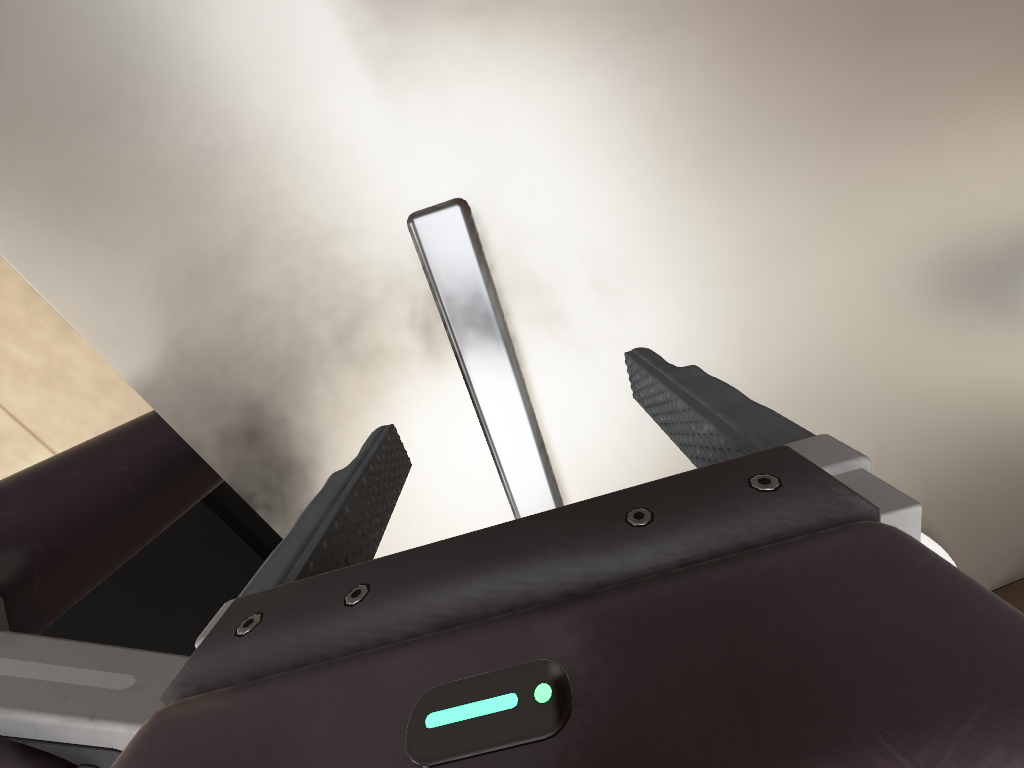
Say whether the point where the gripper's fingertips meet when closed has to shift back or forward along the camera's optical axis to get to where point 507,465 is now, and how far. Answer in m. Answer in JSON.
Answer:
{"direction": "forward", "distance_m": 0.066}

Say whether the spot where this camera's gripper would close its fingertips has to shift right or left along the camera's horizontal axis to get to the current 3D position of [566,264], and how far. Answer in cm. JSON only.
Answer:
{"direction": "right", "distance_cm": 3.1}

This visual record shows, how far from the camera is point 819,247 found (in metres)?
0.23

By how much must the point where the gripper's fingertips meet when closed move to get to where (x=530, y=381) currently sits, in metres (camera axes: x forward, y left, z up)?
(0.067, -0.011, 0.014)

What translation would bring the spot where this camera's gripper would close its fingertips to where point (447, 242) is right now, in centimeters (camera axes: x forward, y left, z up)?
(2.2, 3.5, 8.7)

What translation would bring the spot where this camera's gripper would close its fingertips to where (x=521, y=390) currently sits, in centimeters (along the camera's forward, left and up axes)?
(5.0, -0.5, 0.9)

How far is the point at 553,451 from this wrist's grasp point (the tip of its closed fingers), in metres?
0.09

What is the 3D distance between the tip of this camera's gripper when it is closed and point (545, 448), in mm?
77

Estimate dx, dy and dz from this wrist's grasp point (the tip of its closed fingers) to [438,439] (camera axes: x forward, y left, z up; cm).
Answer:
(7.8, 5.0, -2.5)

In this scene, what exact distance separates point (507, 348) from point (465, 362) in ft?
0.08

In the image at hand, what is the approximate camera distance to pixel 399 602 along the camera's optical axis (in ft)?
0.21

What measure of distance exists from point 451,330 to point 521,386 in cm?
5.3

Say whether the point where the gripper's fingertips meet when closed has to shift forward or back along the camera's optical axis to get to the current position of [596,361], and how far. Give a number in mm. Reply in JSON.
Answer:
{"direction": "forward", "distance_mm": 64}

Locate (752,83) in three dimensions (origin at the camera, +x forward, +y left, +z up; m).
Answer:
(0.203, -0.124, 0.155)

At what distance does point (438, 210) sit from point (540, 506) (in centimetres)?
18.9

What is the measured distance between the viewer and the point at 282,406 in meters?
0.25

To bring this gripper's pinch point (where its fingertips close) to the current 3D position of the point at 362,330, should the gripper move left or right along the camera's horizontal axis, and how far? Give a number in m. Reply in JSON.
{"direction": "left", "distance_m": 0.092}

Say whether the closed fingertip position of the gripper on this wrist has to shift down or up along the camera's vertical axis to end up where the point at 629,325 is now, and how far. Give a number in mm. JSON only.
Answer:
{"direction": "up", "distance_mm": 49}

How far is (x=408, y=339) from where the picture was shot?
241mm

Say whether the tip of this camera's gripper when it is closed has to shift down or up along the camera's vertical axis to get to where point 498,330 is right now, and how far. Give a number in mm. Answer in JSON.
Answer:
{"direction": "up", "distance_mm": 43}
